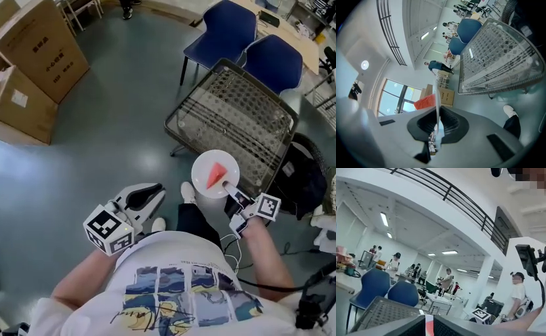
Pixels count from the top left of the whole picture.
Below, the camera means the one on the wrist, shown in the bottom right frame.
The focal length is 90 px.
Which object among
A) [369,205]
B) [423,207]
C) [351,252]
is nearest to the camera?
[423,207]

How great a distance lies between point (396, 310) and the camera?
638mm

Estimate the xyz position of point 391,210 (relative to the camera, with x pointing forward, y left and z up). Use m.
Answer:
(2.728, 1.598, 1.479)

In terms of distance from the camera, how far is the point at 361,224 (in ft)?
12.62

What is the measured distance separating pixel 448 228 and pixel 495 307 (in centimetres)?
270.4

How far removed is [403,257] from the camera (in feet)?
17.89

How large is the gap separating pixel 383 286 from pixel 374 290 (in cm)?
13.7

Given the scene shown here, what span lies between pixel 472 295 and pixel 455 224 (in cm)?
222.9

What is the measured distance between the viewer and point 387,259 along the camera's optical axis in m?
5.02

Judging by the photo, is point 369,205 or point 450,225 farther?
point 369,205

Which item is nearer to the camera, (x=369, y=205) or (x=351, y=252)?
(x=369, y=205)

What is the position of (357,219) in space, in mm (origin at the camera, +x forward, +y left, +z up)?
(3397, 3980, 1842)

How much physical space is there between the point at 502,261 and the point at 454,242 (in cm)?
208.1

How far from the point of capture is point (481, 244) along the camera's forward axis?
2.81 m

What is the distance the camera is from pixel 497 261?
3200mm

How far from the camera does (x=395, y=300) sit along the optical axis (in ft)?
3.15

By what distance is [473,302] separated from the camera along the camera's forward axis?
2568 mm

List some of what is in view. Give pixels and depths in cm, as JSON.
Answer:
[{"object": "table", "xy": [382, 311], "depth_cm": 52.1}]
